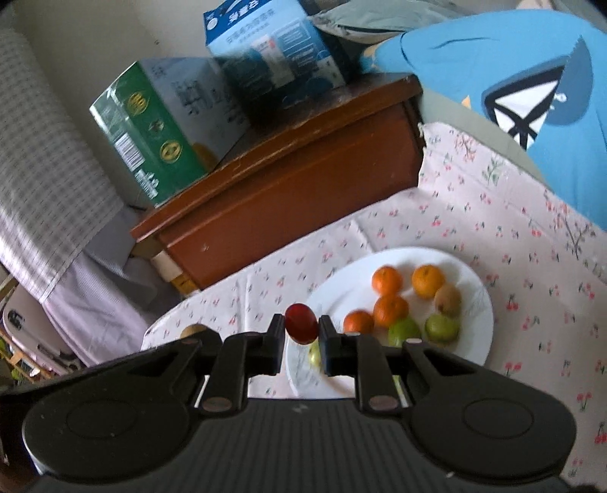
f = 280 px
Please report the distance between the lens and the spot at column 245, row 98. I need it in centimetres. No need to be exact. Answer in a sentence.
From the lens, the spot at column 245, row 98 is about 55 centimetres away.
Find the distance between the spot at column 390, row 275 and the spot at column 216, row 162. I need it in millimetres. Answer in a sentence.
The distance from the spot at column 390, row 275 to the spot at column 216, row 162 is 283 millimetres.
